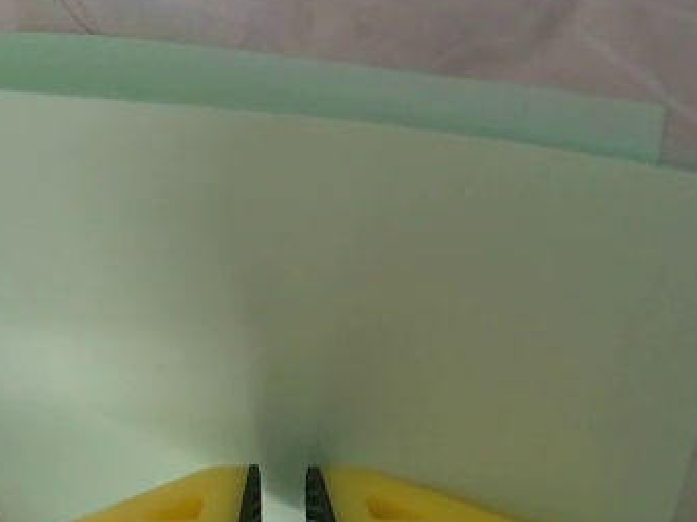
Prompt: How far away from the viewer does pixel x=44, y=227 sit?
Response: ~8.8 cm.

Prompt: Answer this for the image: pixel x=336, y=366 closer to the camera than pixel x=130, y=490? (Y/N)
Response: Y.

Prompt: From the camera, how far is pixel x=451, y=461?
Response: ~8.1 cm.

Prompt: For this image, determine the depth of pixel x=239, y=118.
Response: ~7.1 cm.

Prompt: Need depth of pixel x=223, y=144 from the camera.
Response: ~7.3 cm.

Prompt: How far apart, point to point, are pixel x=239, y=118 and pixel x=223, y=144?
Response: ~0.4 cm.

